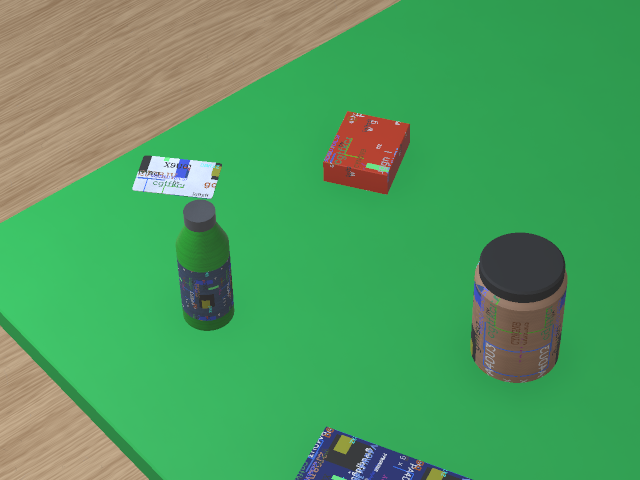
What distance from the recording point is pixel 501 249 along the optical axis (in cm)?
165.3

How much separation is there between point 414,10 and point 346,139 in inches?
10.38

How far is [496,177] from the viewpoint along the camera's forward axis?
6.237 ft

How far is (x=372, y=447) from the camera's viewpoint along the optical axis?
164.5cm

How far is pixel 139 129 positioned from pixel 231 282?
1399mm

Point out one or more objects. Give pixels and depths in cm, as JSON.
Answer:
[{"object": "card", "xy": [177, 177], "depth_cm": 190.9}, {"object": "jar", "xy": [518, 307], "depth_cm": 162.7}]

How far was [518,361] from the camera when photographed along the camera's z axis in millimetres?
1677

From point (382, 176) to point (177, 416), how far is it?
0.353 metres

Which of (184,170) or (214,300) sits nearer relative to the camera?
(214,300)

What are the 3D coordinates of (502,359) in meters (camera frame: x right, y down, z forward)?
(0.169, 0.111, 1.680)

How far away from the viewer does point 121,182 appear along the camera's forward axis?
1.907 metres

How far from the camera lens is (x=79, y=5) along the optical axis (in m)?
3.342

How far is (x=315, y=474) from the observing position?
5.332 feet

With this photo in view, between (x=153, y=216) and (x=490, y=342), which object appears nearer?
(x=490, y=342)

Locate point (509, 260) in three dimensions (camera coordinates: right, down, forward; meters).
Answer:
(0.172, 0.019, 1.643)

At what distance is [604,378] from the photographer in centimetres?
170.9

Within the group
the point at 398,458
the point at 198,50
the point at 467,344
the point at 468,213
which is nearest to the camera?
the point at 398,458

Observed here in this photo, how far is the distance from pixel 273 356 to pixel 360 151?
270mm
